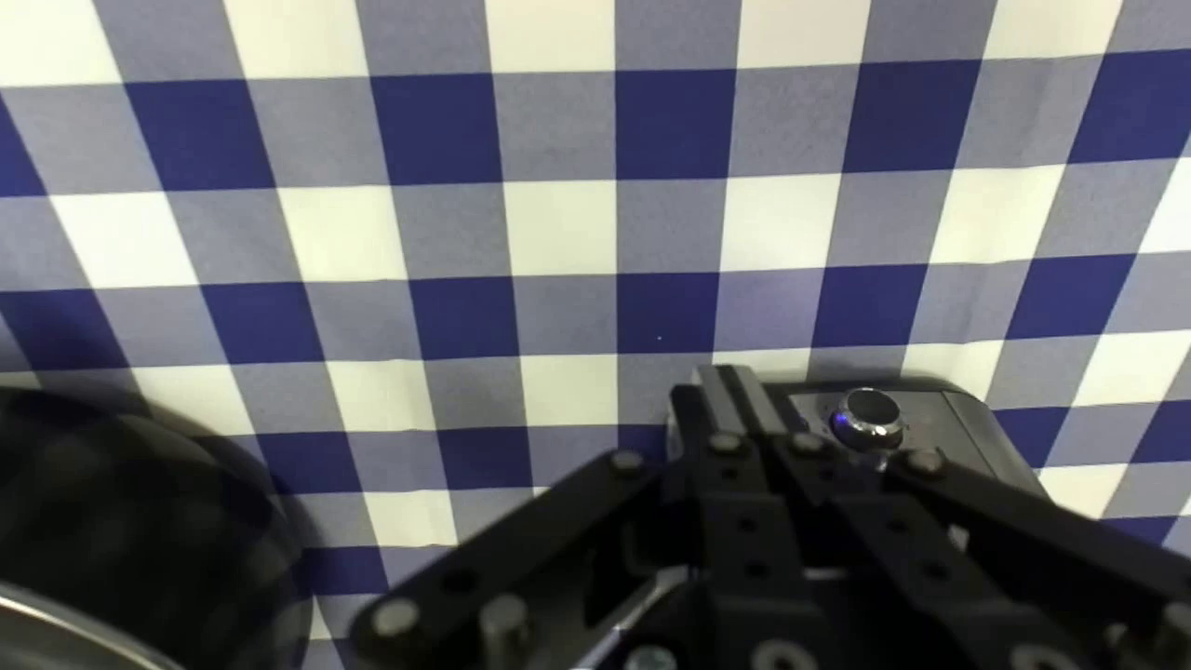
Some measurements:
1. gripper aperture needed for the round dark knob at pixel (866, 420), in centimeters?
~2.5 cm
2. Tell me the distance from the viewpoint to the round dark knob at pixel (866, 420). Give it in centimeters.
~25.9 cm
